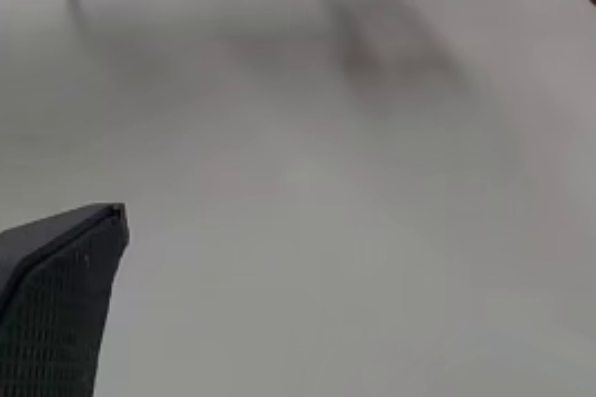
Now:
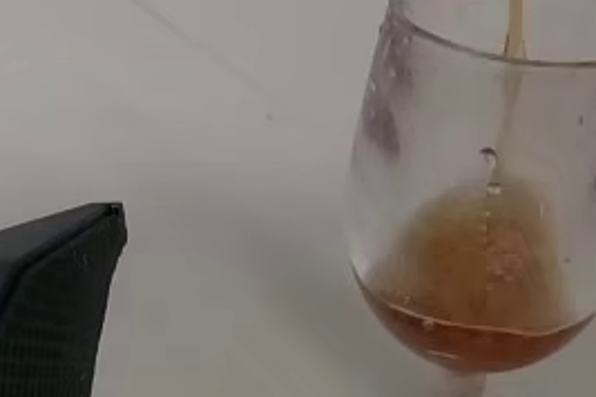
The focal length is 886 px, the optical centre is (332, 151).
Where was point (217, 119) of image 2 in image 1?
out of view
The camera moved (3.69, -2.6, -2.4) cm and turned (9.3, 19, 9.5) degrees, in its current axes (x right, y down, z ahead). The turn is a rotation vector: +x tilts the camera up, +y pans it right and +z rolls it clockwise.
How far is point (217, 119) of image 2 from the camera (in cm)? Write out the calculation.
Same point in image 1: out of view, so can't triangulate
Depth ≈ 49.3 cm
